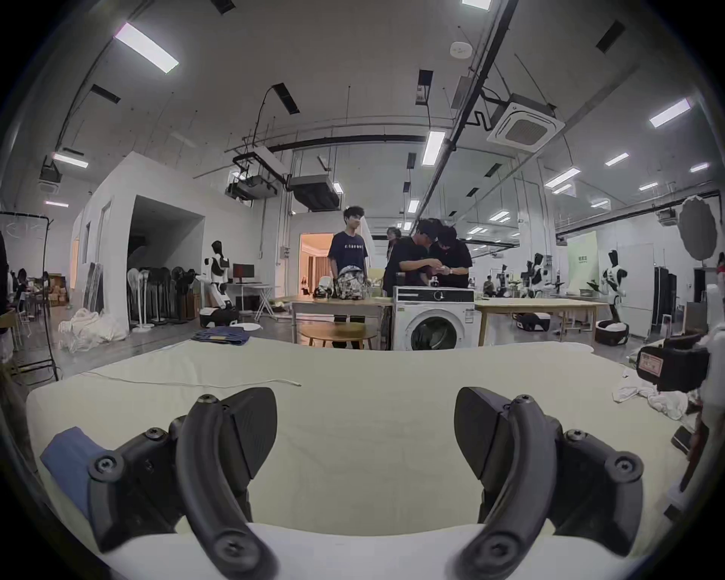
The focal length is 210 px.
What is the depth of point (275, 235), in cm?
587.2
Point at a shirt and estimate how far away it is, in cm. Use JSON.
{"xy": [348, 250], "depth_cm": 244.1}
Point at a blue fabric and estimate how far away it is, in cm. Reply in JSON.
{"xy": [227, 335], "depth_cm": 88.7}
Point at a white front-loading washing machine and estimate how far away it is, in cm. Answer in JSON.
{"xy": [431, 319], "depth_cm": 148.2}
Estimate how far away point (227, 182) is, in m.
4.93
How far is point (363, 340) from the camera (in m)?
1.75
